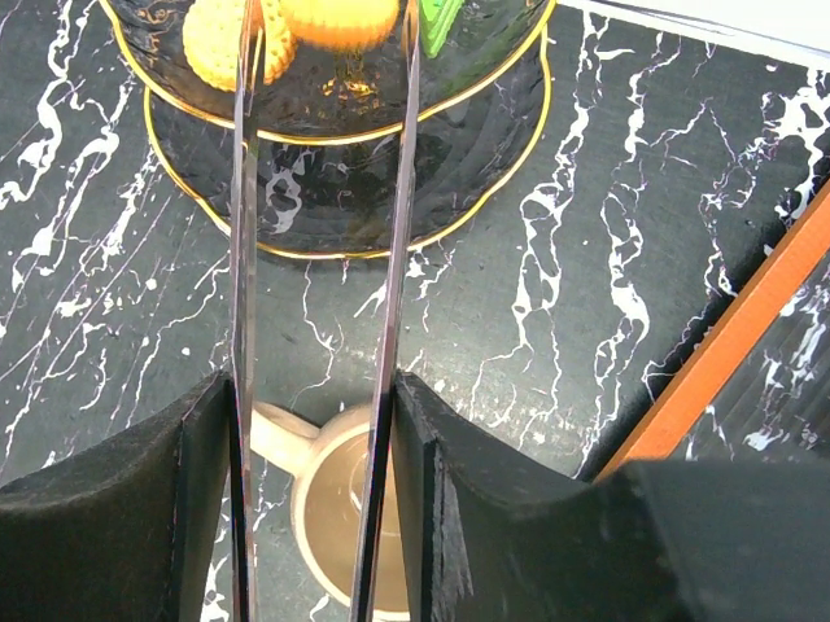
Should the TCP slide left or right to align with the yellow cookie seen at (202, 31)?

Going by the photo, left.

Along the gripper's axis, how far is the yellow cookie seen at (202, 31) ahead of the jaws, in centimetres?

About 15.7 cm along the axis.

